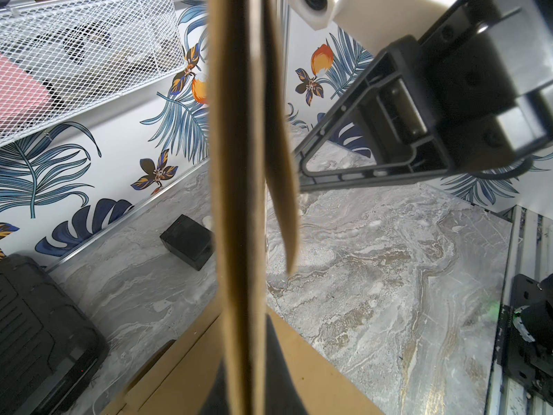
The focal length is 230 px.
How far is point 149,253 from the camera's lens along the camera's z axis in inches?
19.43

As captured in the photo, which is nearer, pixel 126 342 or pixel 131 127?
pixel 126 342

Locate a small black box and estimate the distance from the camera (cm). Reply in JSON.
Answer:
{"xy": [188, 241], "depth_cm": 47.5}

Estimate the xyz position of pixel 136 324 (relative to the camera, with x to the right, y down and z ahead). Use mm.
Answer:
(-257, 198, 408)

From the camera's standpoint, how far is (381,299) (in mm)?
475

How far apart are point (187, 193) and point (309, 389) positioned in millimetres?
478

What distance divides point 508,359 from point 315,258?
0.326 m

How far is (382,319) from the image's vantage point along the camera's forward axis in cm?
45.2

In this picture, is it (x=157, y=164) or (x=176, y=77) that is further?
(x=157, y=164)

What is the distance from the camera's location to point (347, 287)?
0.483 m

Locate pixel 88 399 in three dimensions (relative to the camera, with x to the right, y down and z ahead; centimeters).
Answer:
(-28.8, 27.4, 34.0)

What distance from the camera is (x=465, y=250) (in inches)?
21.85

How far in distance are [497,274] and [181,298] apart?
0.636 meters

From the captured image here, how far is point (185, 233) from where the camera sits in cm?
48.4

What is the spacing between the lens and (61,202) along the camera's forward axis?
0.436 metres

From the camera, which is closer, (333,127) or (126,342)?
(333,127)

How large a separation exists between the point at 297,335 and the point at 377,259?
0.234 meters

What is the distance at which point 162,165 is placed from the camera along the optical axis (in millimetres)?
580
